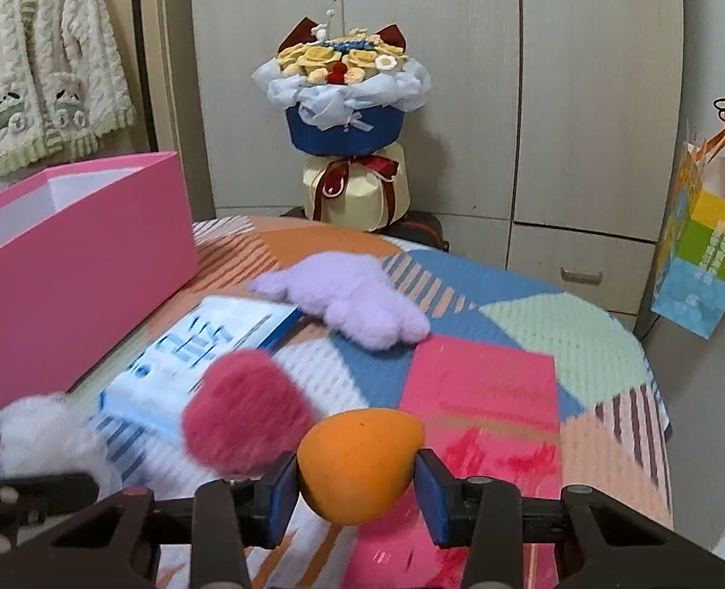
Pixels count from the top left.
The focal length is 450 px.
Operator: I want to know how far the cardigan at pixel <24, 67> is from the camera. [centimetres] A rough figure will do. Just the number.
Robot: 76
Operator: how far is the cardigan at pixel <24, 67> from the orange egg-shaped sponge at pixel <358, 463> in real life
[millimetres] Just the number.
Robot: 1172
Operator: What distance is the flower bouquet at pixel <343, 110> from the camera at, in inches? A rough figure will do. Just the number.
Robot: 26
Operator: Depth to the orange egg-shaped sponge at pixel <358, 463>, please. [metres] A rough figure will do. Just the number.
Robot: 0.13
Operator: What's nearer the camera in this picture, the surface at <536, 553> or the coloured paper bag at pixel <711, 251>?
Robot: surface at <536, 553>
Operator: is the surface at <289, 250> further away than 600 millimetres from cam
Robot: nope
